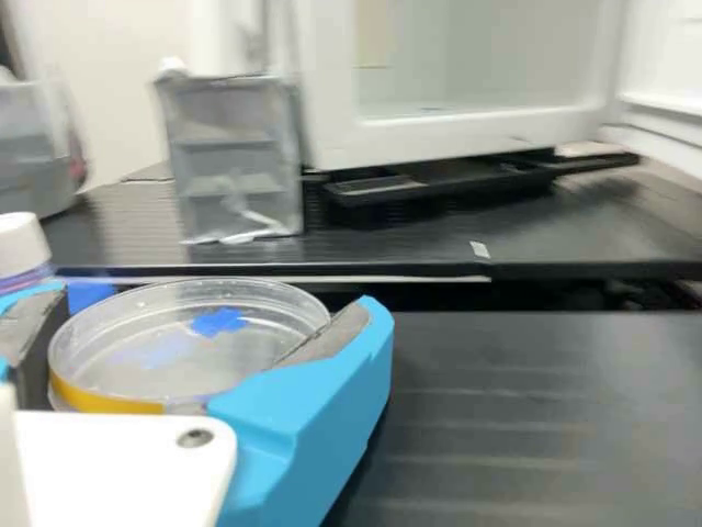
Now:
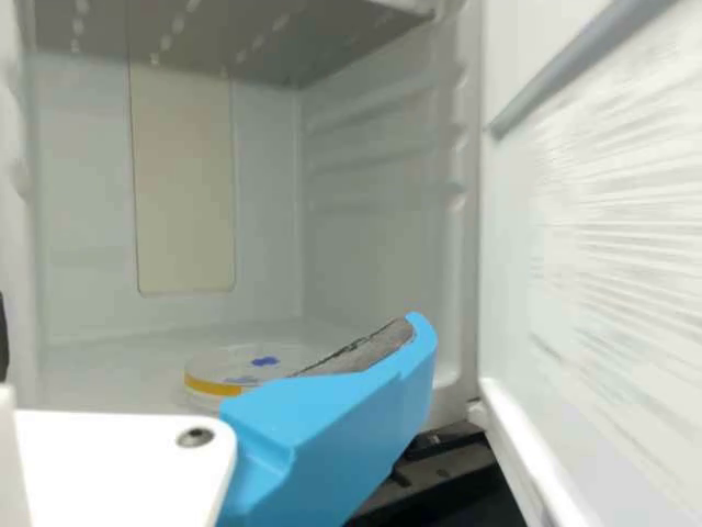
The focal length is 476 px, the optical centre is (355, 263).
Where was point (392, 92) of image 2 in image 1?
out of view
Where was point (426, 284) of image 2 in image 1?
[591, 30]
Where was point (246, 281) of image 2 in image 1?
[413, 55]
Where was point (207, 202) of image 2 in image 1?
out of view
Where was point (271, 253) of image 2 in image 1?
[434, 29]
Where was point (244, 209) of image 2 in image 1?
out of view
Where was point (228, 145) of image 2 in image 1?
out of view
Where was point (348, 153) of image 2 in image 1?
out of view
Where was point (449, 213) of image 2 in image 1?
out of view
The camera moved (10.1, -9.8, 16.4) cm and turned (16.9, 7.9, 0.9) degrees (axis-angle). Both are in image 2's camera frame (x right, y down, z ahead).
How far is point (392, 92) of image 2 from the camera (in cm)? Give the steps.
Same point in image 1: out of view, so can't triangulate
Depth by eye ≈ 40.6 cm
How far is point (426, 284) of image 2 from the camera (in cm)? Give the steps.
Same point in image 1: (591, 30)
Lens distortion: small
Without the rotation = (591, 30) rotated by (-16.9, -7.9, -0.9) degrees = (495, 191)
Parallax in y = 191 - 284 = -93 px
Pixels from centre = 191 - 263 = -72 px
Depth = (focal length × move down - pixels from centre × move ahead) / parallax = (476 × (-9.8) - (-72) × 16.4) / (-93) = (-4664.8 - (-1180.8)) / (-93) = -3484 / (-93) = 37.5 cm
